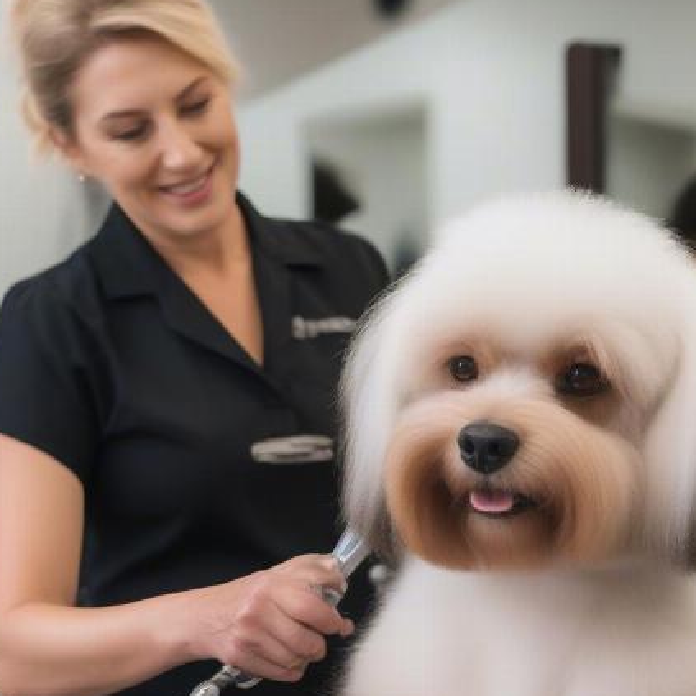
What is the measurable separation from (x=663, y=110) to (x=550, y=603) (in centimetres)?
158

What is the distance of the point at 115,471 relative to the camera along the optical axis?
1371 mm

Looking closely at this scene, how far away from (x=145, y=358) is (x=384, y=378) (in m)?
0.42

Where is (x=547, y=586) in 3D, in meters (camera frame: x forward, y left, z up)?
(0.97, -0.14, -0.16)

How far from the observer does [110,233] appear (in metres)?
1.49

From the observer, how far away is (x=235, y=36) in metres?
3.16

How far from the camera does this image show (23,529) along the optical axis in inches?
49.7

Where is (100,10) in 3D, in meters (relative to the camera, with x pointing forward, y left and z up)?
(1.44, 0.24, 0.33)

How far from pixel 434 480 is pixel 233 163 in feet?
2.17

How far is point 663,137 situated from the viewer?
240 centimetres

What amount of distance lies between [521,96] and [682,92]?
33 cm

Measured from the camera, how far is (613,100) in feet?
8.08

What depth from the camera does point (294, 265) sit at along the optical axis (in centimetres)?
155

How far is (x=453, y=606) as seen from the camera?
1017 millimetres

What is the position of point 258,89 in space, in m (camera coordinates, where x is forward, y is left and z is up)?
(3.06, 0.19, 0.55)

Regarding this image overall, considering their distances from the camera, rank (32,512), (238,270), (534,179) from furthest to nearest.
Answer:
(534,179) > (238,270) > (32,512)

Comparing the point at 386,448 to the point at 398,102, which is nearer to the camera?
the point at 386,448

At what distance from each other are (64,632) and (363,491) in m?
0.31

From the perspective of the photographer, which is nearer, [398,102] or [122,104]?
[122,104]

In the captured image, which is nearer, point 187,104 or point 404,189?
point 187,104

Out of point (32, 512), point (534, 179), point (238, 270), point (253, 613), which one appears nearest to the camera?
point (253, 613)

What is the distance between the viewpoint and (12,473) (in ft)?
4.25

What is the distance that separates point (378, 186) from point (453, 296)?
1.86 meters
